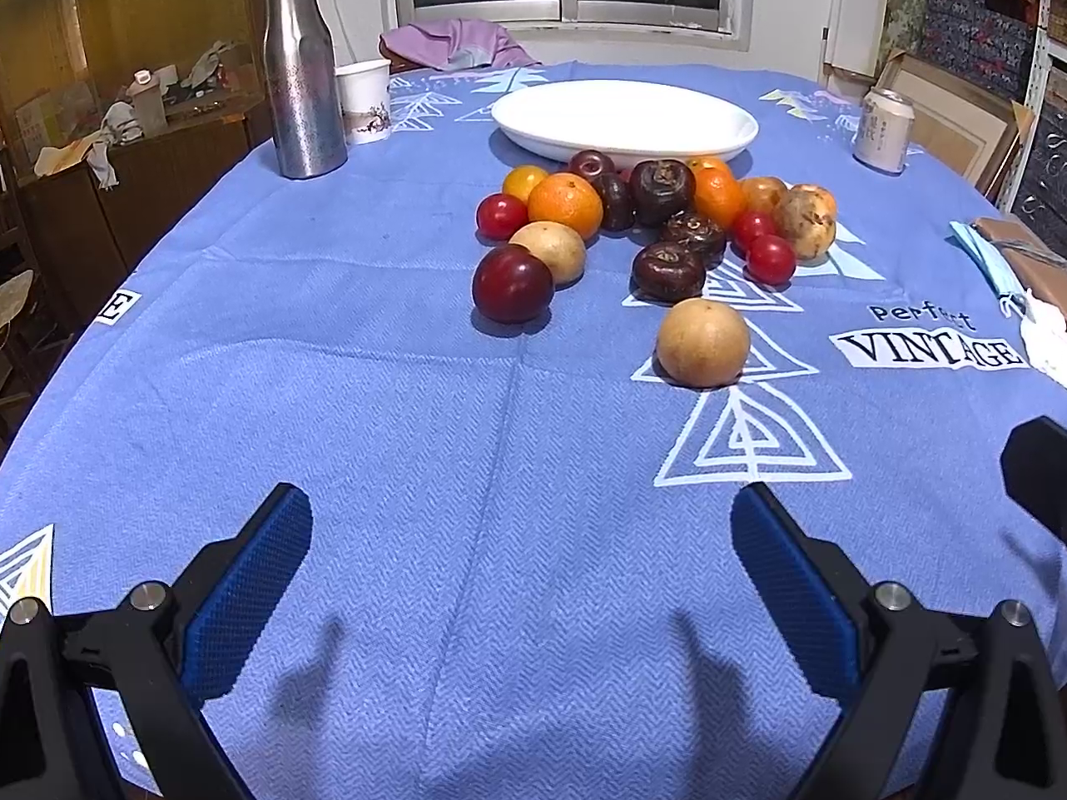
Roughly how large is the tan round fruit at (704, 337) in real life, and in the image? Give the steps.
Physical size ~ 3.9 cm
Endpoints: (692, 386), (713, 301)
Size in the image = sqrt((713 - 692)**2 + (386 - 301)**2) = 88 px
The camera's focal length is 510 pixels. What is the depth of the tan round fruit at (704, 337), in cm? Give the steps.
Depth = focal length * physical size / size in the image = 510 * 3.9 / 88 = 22.6 cm
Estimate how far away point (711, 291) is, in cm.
28.0
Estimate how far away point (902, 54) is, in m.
1.120
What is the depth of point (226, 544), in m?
0.078
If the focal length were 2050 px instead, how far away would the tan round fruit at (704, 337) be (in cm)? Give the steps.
Depth = focal length * physical size / size in the image = 2050 * 3.9 / 88 = 90.9 cm
